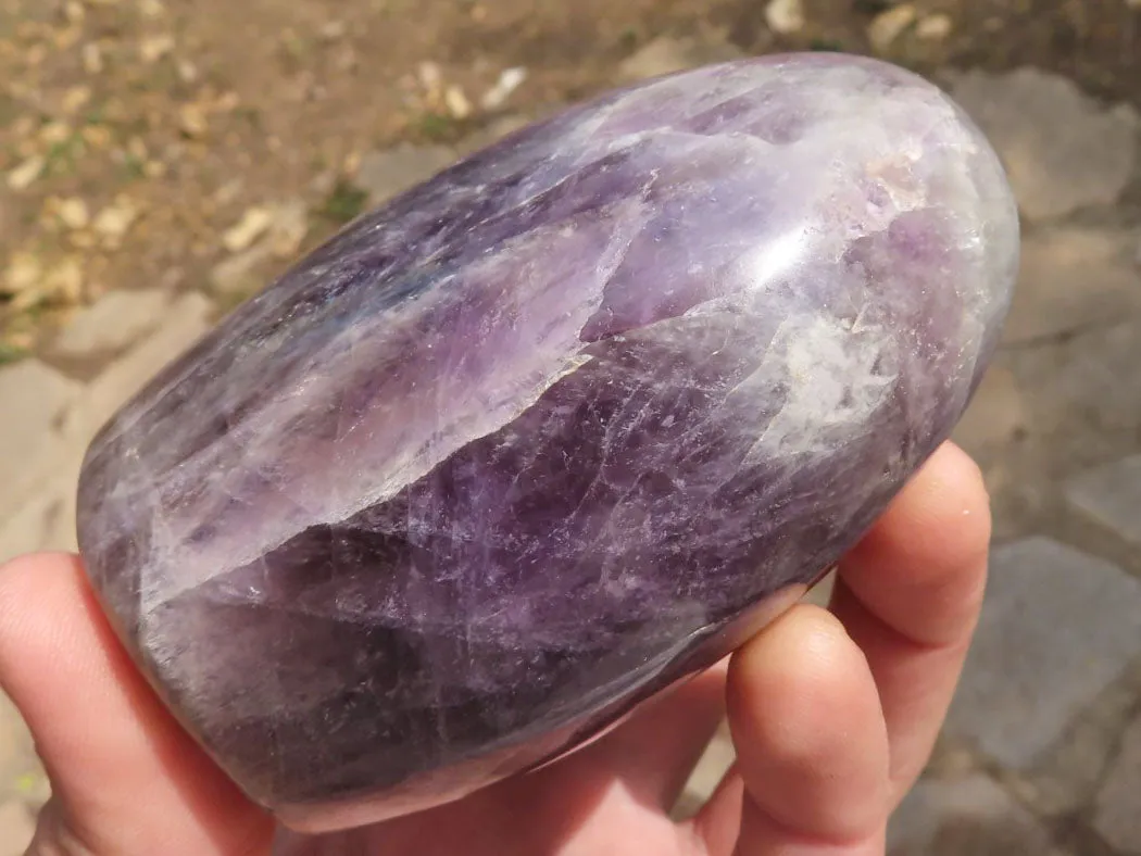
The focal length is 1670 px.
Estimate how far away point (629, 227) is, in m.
0.18
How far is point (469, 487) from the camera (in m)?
0.18
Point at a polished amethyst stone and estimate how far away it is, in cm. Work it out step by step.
Position in the image: (551, 425)
Opposite edges: (154, 678), (989, 151)
Size in the image = √((989 - 154)² + (678 - 151)²) = 987 px
True size ≈ 10.8 cm
Depth = focal length × true size / size in the image = 1670 × 10.8 / 987 = 18.3 cm
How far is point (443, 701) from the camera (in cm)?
18.3
